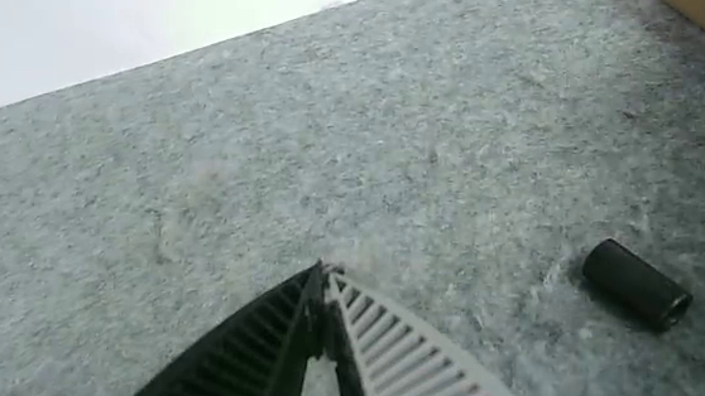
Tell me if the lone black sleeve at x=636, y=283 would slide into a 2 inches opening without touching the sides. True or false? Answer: True
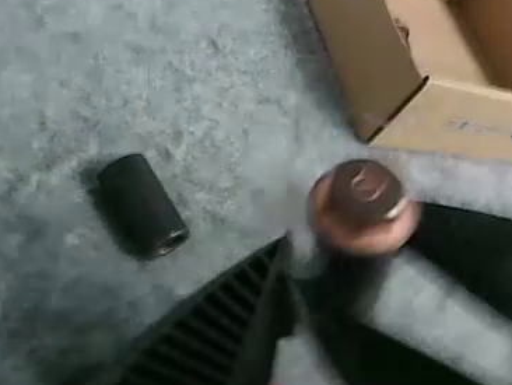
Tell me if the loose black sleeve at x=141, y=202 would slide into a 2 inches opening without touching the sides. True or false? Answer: True
